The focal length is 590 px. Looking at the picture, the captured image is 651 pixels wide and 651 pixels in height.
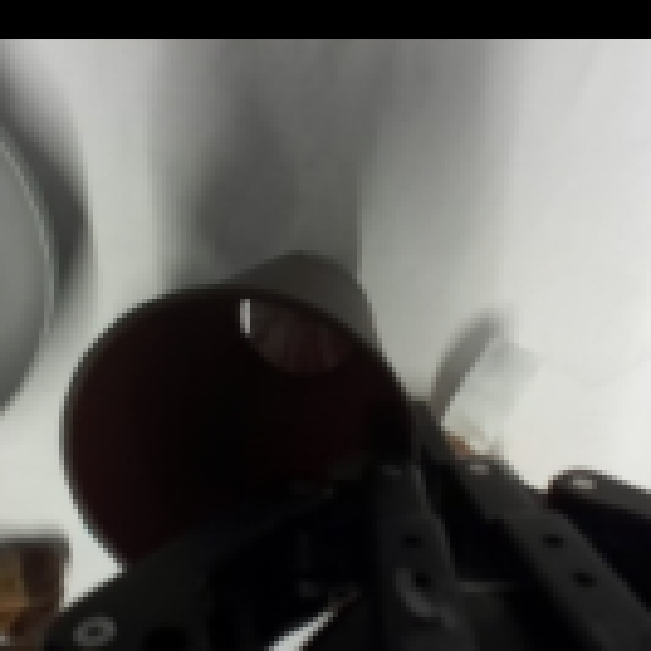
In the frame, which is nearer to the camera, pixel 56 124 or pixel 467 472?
pixel 467 472

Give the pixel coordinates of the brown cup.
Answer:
[203,423]

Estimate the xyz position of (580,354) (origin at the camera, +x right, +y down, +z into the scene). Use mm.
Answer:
(136, 16, 322)

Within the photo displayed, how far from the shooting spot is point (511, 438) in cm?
33.4

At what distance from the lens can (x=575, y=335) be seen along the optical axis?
31.8 centimetres

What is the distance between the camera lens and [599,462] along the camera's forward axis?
346 mm

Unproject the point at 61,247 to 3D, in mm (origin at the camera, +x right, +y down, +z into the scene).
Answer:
(-123, -36, 273)

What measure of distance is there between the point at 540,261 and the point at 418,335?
7.0 cm

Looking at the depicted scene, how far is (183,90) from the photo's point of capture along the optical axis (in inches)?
10.20

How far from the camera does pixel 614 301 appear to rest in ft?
1.034

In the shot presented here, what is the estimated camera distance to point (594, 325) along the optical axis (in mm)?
318

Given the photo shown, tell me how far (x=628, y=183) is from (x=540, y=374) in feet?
0.340

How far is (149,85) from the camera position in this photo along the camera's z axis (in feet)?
0.842

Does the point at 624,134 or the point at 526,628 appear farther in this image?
the point at 624,134

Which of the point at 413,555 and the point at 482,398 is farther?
the point at 482,398

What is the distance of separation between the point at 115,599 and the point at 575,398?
29.9 cm

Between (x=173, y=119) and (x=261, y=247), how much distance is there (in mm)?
68

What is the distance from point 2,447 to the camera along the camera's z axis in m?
0.300
